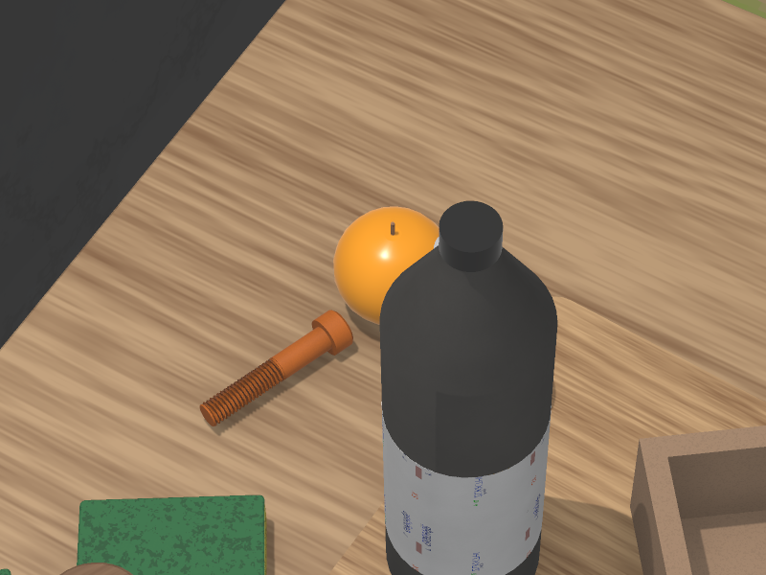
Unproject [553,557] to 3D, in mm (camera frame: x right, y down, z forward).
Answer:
(97, 154, 1398)

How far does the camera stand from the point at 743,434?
1.355 meters

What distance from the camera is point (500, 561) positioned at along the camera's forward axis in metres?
1.330

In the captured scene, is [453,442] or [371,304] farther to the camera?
[371,304]

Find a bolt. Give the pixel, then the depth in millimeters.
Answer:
(281, 366), 1454 millimeters

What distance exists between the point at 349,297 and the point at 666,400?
19.8cm

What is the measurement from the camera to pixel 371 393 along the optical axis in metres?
1.465

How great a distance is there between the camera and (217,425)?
1.454 m

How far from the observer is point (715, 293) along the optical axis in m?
1.502

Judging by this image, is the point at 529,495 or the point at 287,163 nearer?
the point at 529,495

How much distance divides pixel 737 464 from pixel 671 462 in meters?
0.039

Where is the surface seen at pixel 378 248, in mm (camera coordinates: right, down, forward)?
(-3, -23, 1445)

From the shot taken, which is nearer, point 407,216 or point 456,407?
point 456,407

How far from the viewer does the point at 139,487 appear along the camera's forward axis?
1430 millimetres

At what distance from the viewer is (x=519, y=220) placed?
1.536 meters

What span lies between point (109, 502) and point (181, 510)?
0.136ft

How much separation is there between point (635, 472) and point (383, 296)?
18.5cm

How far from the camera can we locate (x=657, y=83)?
1.598 meters
